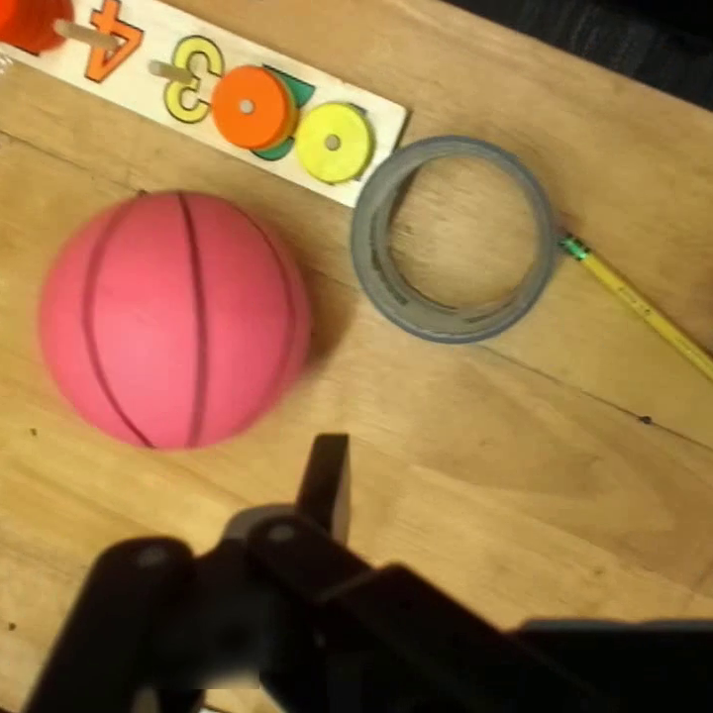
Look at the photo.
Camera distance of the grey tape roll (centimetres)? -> about 34.4 cm
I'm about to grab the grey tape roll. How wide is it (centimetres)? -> about 9.0 cm
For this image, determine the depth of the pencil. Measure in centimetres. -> about 35.1 cm
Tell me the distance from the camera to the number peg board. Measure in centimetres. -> about 34.5 cm
